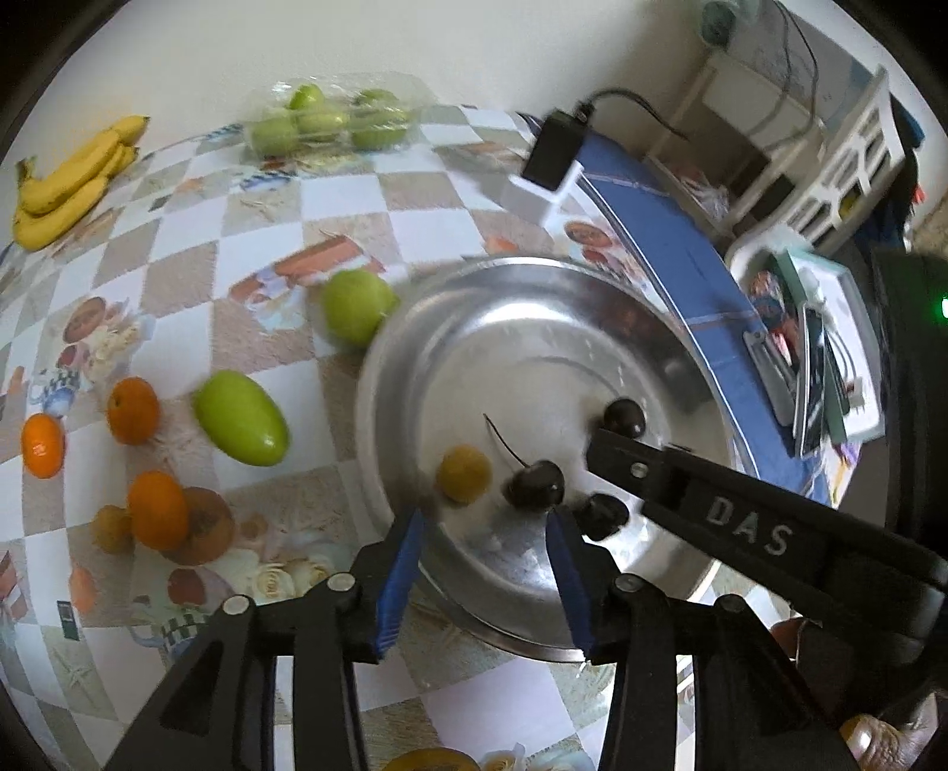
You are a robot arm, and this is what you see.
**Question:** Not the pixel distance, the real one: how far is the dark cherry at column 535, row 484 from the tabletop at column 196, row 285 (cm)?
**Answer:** 24.7 cm.

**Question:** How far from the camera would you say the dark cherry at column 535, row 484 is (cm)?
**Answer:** 17.3 cm.

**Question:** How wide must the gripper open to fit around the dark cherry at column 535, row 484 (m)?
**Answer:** 0.032 m.

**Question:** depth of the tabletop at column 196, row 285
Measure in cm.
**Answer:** 17.6 cm.

